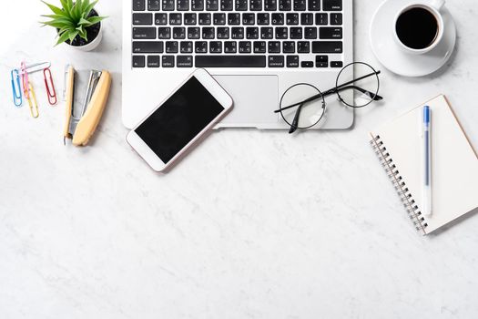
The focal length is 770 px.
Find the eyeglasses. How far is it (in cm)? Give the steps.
Location: (313, 100)
Edge pixels: (274, 112), (380, 73)
Apparent size = √((380 − 274)² + (112 − 73)²) = 113 px
Physical size ≈ 14.8 cm
Depth = focal length × physical size / apparent size = 770 × 14.8 / 113 = 100.8 cm
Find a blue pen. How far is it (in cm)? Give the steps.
Location: (427, 161)
Edge pixels: (427, 106), (427, 215)
Apparent size = 215 − 106 = 109 px
Physical size ≈ 14.1 cm
Depth = focal length × physical size / apparent size = 770 × 14.1 / 109 = 99.6 cm
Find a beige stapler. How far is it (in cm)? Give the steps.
Location: (85, 104)
Edge pixels: (76, 145), (91, 70)
Apparent size = √((91 − 76)² + (145 − 70)²) = 76 px
Physical size ≈ 10.0 cm
Depth = focal length × physical size / apparent size = 770 × 10.0 / 76 = 101.3 cm
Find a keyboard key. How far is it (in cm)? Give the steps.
Location: (230, 61)
Edge pixels: (195, 61), (265, 61)
Apparent size = 265 − 195 = 70 px
Physical size ≈ 9.2 cm
Depth = focal length × physical size / apparent size = 770 × 9.2 / 70 = 101.2 cm
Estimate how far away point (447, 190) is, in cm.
99.2
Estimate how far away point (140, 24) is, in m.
1.00
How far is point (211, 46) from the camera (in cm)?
100.3
